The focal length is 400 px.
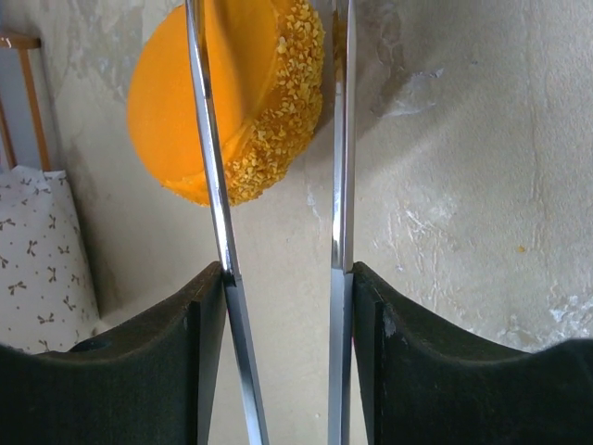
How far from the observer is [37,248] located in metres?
0.424

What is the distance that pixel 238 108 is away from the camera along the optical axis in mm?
150

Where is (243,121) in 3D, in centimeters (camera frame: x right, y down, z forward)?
(-2.0, -3.7, 14.9)

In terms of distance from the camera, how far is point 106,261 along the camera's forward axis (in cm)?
51.1

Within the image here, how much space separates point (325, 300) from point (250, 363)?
11.7 cm

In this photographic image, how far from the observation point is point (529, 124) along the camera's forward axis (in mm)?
148

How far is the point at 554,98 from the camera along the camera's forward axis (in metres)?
0.141

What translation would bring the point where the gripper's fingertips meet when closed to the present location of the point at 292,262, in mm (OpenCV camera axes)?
(0, 8, 112)

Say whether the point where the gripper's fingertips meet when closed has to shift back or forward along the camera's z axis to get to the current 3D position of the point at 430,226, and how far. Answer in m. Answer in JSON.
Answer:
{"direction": "forward", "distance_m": 0.038}

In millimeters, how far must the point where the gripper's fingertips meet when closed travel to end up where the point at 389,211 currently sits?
74

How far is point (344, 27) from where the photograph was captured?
130mm

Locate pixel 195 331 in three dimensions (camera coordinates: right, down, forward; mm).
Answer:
(-25, 27, 97)

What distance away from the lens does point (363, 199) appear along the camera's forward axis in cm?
20.9

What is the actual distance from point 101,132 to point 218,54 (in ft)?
0.995

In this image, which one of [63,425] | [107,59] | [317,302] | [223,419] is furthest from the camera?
[223,419]

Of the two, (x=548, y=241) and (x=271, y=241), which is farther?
(x=271, y=241)

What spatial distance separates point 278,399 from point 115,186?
0.894ft

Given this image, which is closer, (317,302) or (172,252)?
(317,302)

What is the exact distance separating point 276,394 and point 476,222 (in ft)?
0.737

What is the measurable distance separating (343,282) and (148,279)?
0.348 meters

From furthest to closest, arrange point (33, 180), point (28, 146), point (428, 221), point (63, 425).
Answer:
point (28, 146) → point (33, 180) → point (428, 221) → point (63, 425)

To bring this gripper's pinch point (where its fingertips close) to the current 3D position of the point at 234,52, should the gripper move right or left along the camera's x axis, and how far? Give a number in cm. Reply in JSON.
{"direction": "left", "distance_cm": 2.0}

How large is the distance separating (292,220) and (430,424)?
0.625 feet

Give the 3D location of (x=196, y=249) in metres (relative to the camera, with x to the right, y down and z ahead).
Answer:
(-0.086, 0.024, 0.343)

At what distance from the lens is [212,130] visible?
13.3 centimetres

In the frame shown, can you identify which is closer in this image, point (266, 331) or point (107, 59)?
point (266, 331)

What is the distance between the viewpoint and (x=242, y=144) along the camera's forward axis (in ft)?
0.513
